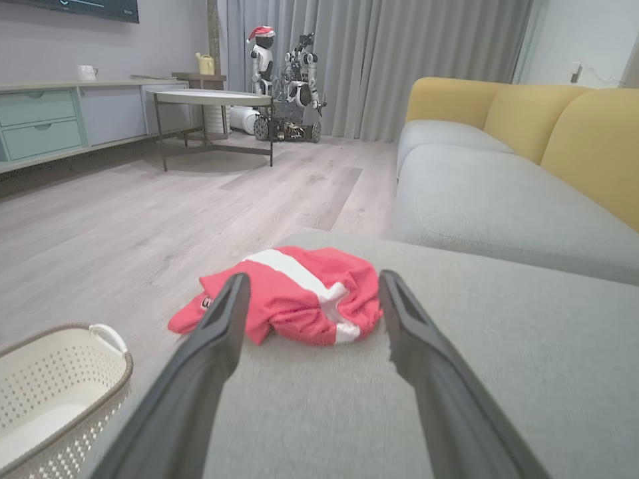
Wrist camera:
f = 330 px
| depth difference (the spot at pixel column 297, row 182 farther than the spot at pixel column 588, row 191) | 0.986m |
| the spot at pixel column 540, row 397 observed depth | 0.273m |
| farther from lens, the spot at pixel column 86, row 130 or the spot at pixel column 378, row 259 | The spot at pixel column 86, row 130 |
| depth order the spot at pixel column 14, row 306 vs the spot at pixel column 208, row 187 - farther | The spot at pixel column 208, row 187 |
